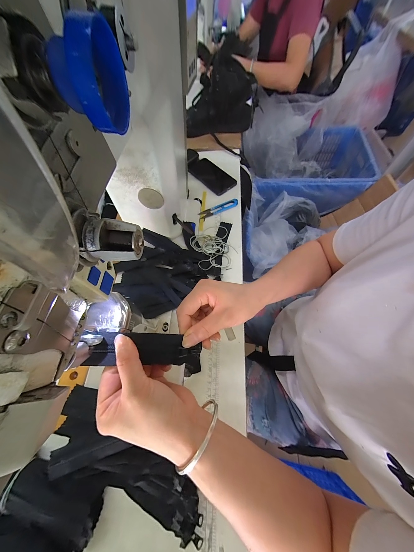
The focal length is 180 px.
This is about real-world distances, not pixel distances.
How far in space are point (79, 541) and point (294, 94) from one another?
65.12 inches

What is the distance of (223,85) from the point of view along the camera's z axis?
0.539 m

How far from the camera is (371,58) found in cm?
123.3

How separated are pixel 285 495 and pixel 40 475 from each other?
13.89 inches

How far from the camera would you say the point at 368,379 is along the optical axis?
0.193 meters

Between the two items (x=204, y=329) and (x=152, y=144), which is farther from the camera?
(x=152, y=144)

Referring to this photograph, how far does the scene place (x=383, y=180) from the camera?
0.717 metres

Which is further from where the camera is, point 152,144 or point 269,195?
point 269,195

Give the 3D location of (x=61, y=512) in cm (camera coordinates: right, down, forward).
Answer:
(-20.4, 33.1, 24.8)

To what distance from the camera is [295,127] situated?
882 millimetres

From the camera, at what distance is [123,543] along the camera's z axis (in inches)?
10.14

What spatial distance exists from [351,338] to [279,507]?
0.648ft

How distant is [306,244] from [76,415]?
1.658 ft

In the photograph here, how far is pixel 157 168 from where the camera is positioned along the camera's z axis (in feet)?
0.938

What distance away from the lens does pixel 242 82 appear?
538 millimetres

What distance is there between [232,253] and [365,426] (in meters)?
0.348

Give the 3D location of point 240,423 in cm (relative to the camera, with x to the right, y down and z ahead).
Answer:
(5.6, 24.9, 29.9)

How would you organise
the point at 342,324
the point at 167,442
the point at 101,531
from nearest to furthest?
1. the point at 167,442
2. the point at 342,324
3. the point at 101,531

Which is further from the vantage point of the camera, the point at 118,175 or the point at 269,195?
the point at 269,195

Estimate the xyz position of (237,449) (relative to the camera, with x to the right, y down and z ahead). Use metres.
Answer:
(0.033, 0.190, 0.194)

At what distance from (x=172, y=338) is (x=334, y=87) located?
55.37 inches

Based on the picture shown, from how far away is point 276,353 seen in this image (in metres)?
0.443

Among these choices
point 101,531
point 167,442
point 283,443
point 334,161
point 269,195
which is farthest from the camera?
point 334,161
